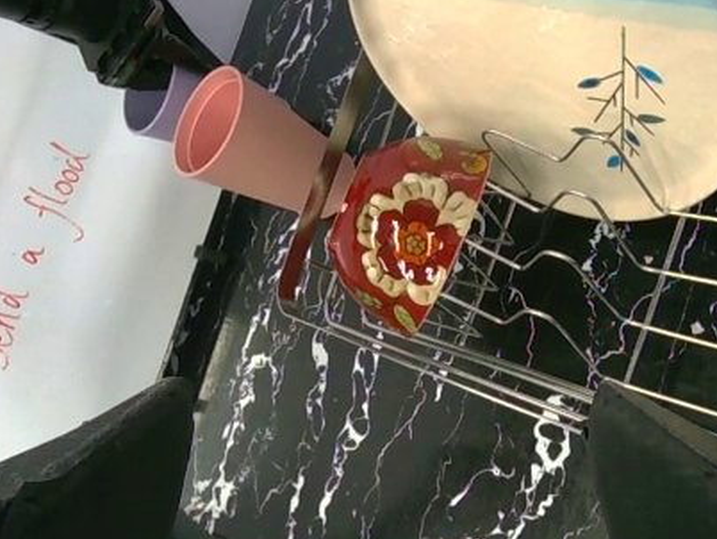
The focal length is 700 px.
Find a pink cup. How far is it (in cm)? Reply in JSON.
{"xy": [243, 140], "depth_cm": 48.8}
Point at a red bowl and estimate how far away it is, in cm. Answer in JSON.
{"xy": [396, 236], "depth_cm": 34.8}
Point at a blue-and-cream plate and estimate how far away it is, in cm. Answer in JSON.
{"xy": [535, 6], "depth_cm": 30.0}
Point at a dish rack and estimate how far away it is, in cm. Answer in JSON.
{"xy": [480, 325], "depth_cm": 45.2}
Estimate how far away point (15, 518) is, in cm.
8.2
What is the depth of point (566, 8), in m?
0.292
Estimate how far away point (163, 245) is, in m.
0.669
